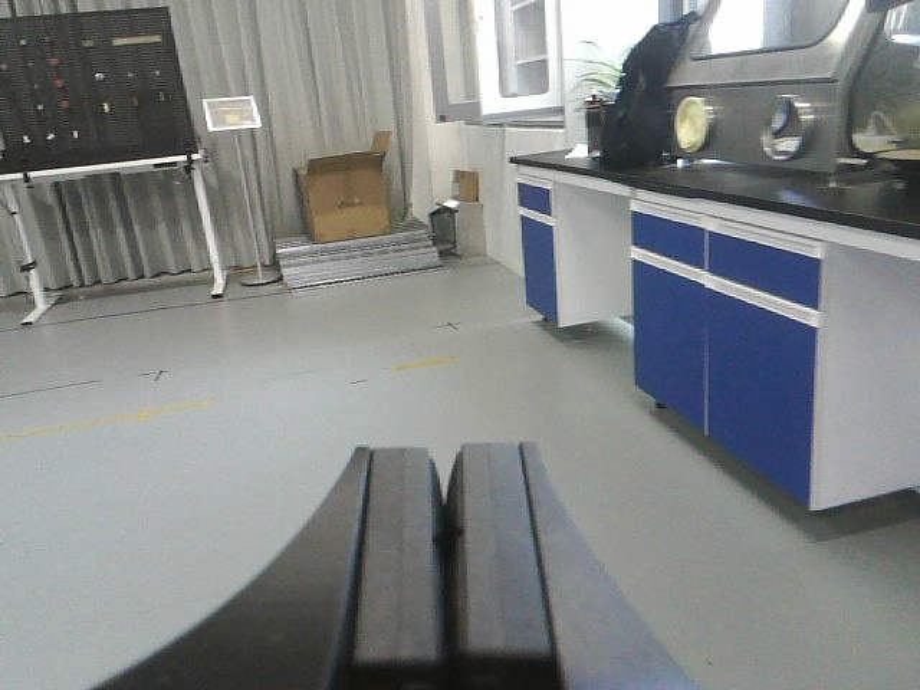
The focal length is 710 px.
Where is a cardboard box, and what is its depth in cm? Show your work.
Pixel: (342, 187)
Edges: (343, 154), (355, 238)
Span in the image = sqrt((355 - 343)^2 + (238 - 154)^2) = 85 px
Real span: about 54.1 cm
Distance from the camera = focal length * real span / span in the image = 710 * 54.1 / 85 = 451.9 cm
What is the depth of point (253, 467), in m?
2.172
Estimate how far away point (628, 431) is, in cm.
219.1
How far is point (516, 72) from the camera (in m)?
3.148
